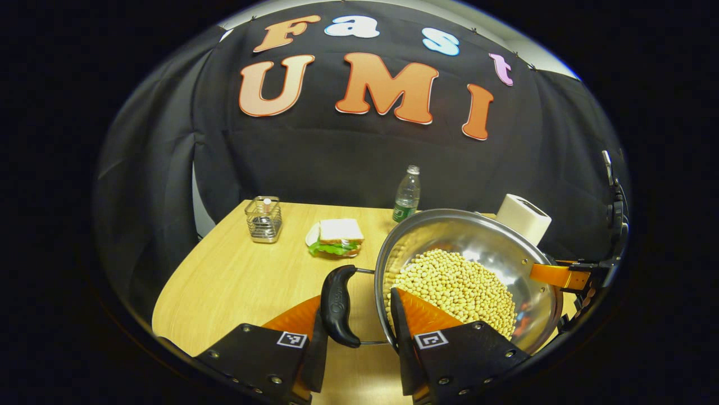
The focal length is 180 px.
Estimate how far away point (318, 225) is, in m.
0.50
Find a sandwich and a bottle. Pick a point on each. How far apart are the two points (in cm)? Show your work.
Sandwich: at (340, 238), depth ~ 41.8 cm
Bottle: at (408, 190), depth ~ 44.5 cm
Gap in the image plane ~ 21.4 cm
Depth gap = 44.5 - 41.8 = 2.7 cm
Total distance = sqrt(gap in the image plane**2 + depth gap**2) = sqrt(21.4**2 + 2.7**2) = 21.6 cm
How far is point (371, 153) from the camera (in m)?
0.61
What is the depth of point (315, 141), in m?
0.59
